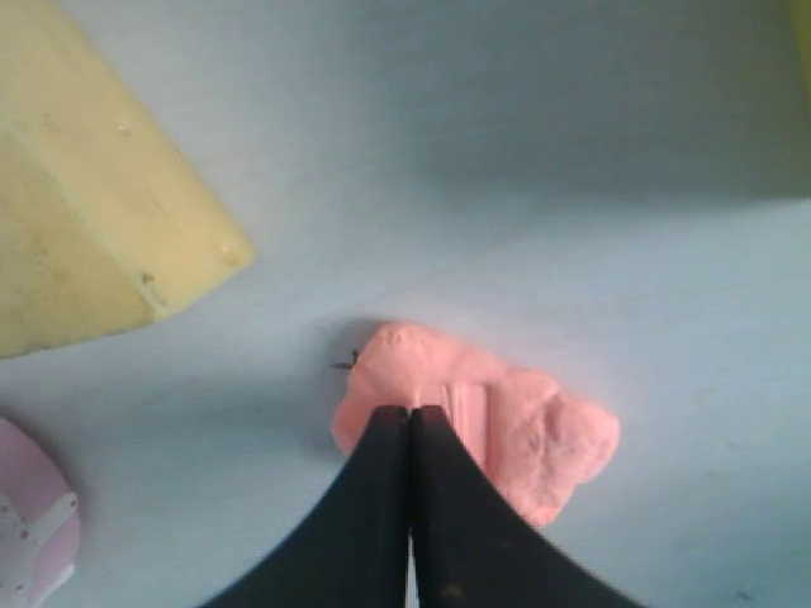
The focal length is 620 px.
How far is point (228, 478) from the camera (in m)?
0.169
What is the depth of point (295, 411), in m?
0.156
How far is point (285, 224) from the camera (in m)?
0.136
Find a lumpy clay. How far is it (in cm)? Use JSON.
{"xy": [532, 430], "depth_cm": 12.9}
